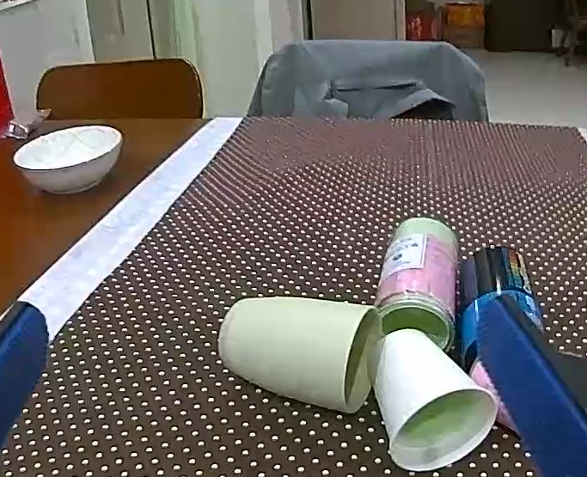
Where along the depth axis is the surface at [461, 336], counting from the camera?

38.7cm

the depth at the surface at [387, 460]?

33.3cm

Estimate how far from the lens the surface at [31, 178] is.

67.9cm

